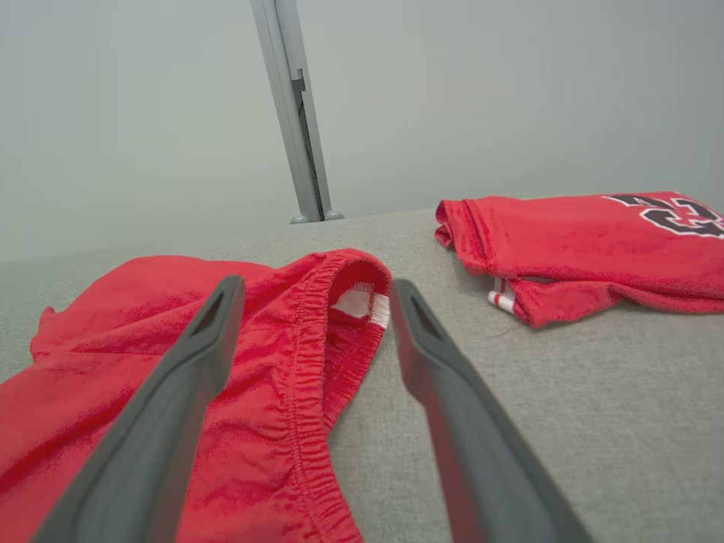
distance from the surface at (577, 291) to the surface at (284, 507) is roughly 20.7 cm
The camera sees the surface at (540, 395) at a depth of 20.3 cm.
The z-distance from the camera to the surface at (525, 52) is 56.8 cm.
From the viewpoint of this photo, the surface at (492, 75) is 58.6 cm away.
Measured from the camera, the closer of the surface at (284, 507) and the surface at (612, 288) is the surface at (284, 507).
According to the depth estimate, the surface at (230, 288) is 9.3 cm from the camera.
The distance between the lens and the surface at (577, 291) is 24.2 cm.
